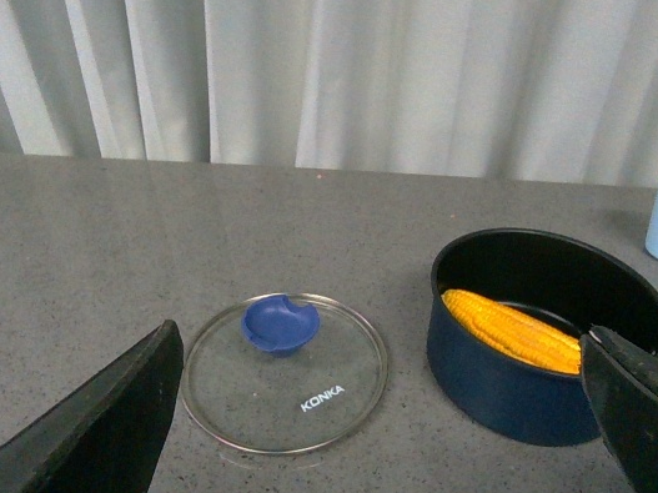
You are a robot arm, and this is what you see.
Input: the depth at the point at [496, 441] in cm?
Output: 36.0
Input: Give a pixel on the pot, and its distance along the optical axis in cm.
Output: [521, 392], 32.6 centimeters
